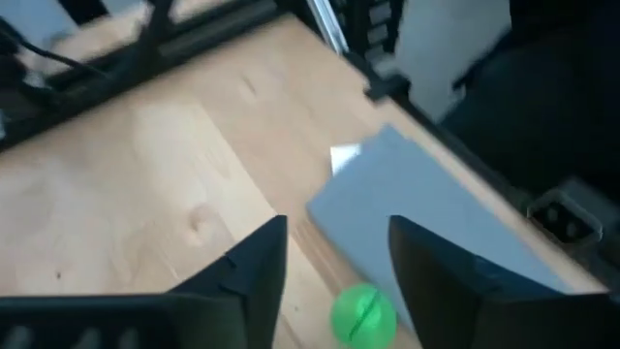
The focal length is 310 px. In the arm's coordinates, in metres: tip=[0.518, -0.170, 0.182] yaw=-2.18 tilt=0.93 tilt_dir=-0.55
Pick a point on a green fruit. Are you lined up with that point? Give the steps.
Green fruit: at (364, 323)
Where the gripper would land if lowered straight down: (341, 308)
Gap right in the image ≈ 0.014 m
Gap up in the image ≈ -0.012 m
Image right, in the arm's axes = (cos(yaw), sin(yaw)) = (cos(-2.18), sin(-2.18)) = (-0.572, -0.820)
Image up, in the arm's axes = (-sin(yaw), cos(yaw)) = (0.820, -0.572)
Move = gap right × image right + gap up × image up = 0.014 × (-0.572, -0.820) + (-0.012) × (0.820, -0.572) = (-0.018, -0.005) m
New position = tip + move = (0.518, -0.170) + (-0.018, -0.005) = (0.500, -0.175) m
Length of the move = √((-0.018)² + (-0.005)²) = 0.019 m
Lined up (within 0.02 m)? 0.019 < 0.02, so yes
